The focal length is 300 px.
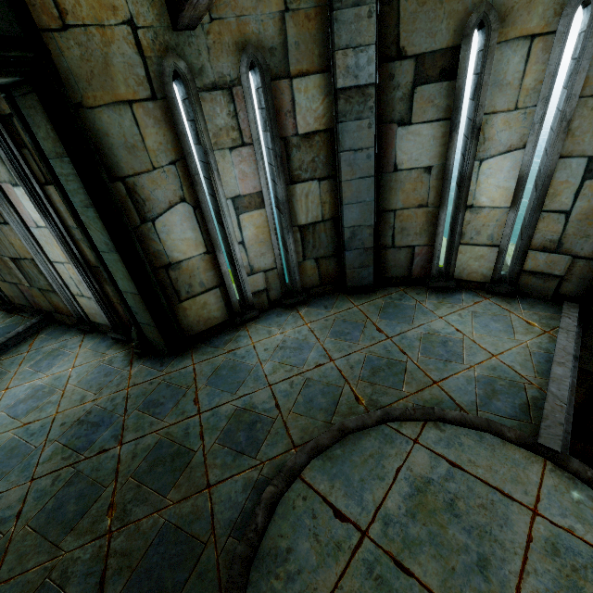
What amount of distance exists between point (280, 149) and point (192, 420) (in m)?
3.74

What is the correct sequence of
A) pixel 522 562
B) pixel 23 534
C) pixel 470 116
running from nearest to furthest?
pixel 522 562 → pixel 23 534 → pixel 470 116

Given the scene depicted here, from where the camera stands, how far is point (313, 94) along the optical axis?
12.6 ft

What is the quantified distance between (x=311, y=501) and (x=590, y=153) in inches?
196

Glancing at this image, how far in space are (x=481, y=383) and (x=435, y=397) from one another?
0.62 meters

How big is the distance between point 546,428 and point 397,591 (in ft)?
6.87

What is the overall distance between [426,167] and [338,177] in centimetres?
127

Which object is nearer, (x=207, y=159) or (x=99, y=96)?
(x=99, y=96)

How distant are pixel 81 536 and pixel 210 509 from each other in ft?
4.04

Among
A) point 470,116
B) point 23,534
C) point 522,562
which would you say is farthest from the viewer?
point 470,116

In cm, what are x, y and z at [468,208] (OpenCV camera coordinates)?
(257, -132, 444)

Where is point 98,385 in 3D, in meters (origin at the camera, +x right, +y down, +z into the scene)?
(-2.93, 1.33, 4.40)

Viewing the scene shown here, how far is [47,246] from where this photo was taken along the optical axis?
4.56 metres

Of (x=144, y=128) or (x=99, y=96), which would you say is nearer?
(x=99, y=96)

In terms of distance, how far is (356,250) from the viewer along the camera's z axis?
4.96 meters

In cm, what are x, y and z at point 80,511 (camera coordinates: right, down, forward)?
(-217, 216, 297)

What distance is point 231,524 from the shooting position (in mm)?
2705

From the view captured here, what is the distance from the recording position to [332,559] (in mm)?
2410

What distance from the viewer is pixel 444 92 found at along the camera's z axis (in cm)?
376

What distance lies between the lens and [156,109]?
337 centimetres

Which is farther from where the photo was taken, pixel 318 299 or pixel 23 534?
pixel 318 299

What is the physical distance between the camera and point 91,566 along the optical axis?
259 centimetres

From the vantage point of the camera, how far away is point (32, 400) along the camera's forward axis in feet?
14.2
